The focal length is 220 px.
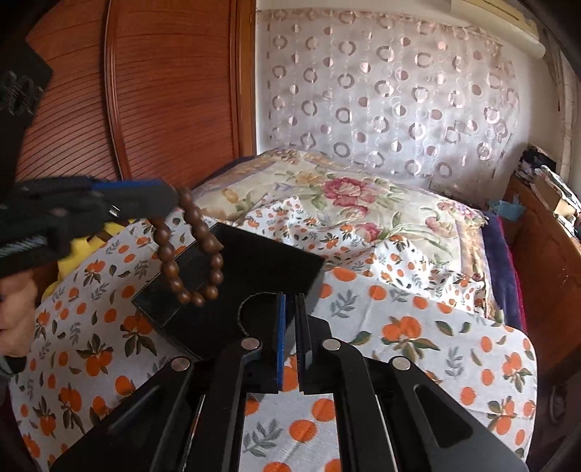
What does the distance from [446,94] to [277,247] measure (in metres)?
1.918

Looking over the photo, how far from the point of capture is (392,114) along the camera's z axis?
4.772 ft

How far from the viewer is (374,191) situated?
3.341 ft

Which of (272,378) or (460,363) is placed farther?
(460,363)

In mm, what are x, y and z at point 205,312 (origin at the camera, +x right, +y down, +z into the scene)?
(-85, 68, 207)

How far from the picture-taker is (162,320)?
189 millimetres

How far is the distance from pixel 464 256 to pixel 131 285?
98.2 centimetres

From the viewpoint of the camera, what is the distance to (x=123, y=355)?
162mm

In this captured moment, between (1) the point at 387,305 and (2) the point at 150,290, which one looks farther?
(1) the point at 387,305

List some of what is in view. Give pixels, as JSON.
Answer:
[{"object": "bangle", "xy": [240, 314]}]

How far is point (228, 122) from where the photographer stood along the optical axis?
42.85 inches

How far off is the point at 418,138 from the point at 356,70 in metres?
0.761

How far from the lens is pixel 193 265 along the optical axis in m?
0.215

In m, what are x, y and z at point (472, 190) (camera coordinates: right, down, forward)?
(1.594, -0.474, 1.416)

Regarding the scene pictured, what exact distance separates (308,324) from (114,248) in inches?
14.21

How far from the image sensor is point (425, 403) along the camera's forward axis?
4.8 cm

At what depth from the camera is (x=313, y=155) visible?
1.325 meters
